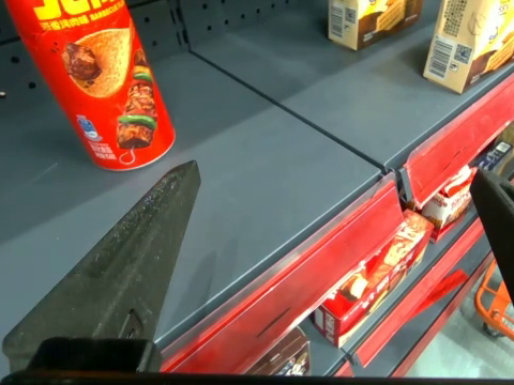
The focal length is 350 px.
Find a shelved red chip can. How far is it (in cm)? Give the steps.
Position in the image: (77, 32)
Opposite edges: (53, 92), (144, 53)
Span in pixels = sqrt((144 - 53)^2 + (92 - 53)^2) = 99 px
Physical span: about 6.1 cm
Distance = focal length * physical span / span in pixels = 350 * 6.1 / 99 = 21.6 cm
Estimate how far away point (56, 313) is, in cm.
7.0
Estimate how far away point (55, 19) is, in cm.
19.6
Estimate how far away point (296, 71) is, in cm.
35.5
